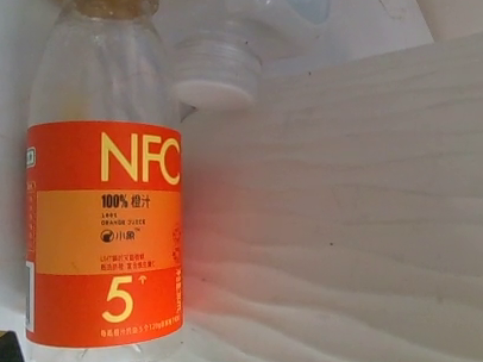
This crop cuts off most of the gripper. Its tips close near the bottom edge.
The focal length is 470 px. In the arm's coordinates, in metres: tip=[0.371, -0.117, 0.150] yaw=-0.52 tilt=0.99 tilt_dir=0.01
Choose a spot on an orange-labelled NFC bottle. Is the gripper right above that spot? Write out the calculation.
Orange-labelled NFC bottle: at (104, 232)
Spot straight below the gripper: (13, 284)
Error right in the picture ≈ 0.018 m
Error up in the picture ≈ 0.017 m
Picture right, in the arm's axes = (cos(yaw), sin(yaw)) = (cos(-0.52), sin(-0.52)) = (0.868, -0.497)
Picture up, in the arm's axes = (-sin(yaw), cos(yaw)) = (0.497, 0.868)
Move = error right × picture right + error up × picture up = 0.018 × (0.868, -0.497) + 0.017 × (0.497, 0.868) = (0.024, 0.006) m
Goal = tip + move = (0.371, -0.117) + (0.024, 0.006) = (0.395, -0.111) m
Distance to move = √(0.024² + 0.006²) = 0.025 m
Lined up (within 0.02 m)? 0.025 ≥ 0.02, so no
